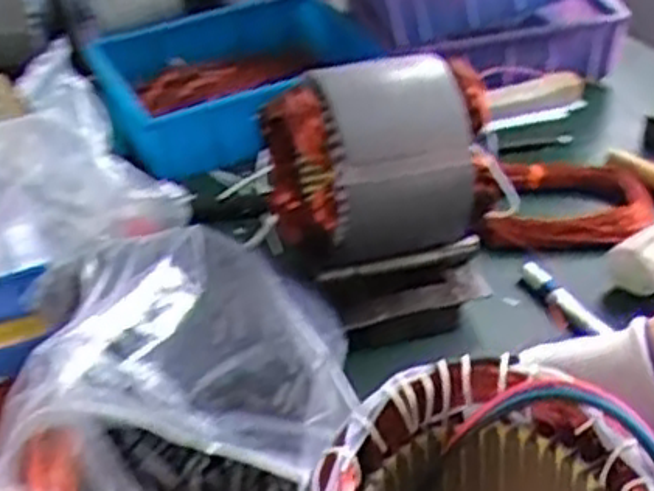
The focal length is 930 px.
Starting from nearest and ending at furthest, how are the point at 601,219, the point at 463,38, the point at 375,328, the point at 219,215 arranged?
1. the point at 375,328
2. the point at 601,219
3. the point at 219,215
4. the point at 463,38

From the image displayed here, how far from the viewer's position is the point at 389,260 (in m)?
0.844

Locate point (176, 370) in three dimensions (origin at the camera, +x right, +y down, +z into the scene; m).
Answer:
(-0.106, 0.088, 0.649)

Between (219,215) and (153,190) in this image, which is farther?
(219,215)

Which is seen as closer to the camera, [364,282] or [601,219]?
[364,282]

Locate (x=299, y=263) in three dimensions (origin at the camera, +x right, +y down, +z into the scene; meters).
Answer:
(-0.026, 0.016, 0.859)

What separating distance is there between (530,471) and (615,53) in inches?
35.70

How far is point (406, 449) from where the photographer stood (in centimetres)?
41.8

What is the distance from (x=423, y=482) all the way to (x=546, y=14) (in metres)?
0.976

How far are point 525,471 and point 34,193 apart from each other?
0.598m

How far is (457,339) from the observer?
0.833 metres

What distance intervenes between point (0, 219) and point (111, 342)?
28.2 centimetres

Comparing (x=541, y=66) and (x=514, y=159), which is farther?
(x=541, y=66)

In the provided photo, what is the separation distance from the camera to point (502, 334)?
86.1 centimetres

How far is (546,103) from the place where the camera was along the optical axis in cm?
118.0

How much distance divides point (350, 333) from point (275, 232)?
0.774 ft

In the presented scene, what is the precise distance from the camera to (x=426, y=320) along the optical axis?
0.821 meters

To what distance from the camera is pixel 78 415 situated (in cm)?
56.8

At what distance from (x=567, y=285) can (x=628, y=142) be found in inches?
13.65

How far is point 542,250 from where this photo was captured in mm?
908

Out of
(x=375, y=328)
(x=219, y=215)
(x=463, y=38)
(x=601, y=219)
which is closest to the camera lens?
(x=375, y=328)

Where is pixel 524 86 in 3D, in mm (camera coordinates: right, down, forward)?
(246, -199, 1169)

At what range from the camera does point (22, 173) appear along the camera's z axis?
86.7 cm
